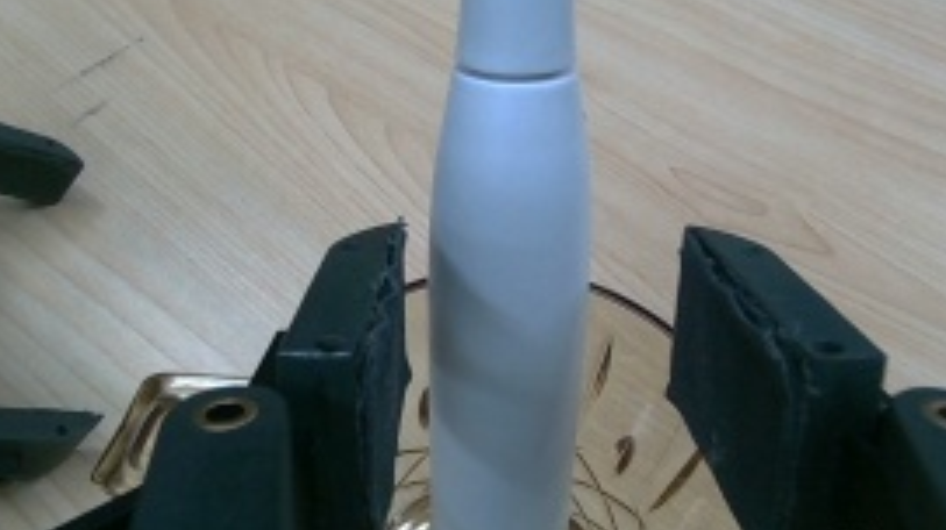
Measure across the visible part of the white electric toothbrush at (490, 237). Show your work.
Real span ≈ 1.8 cm
Opposite edges: (434, 237), (588, 237)
Apparent span = 588 - 434 = 154 px
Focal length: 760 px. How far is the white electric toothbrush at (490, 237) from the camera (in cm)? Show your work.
Depth = focal length · real span / apparent span = 760 · 1.8 / 154 = 8.9 cm
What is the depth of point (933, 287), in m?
0.247
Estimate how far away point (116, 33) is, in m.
0.312
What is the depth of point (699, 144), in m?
0.281
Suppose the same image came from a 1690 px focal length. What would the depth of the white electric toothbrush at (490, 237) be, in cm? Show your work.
Depth = focal length · real span / apparent span = 1690 · 1.8 / 154 = 19.8 cm
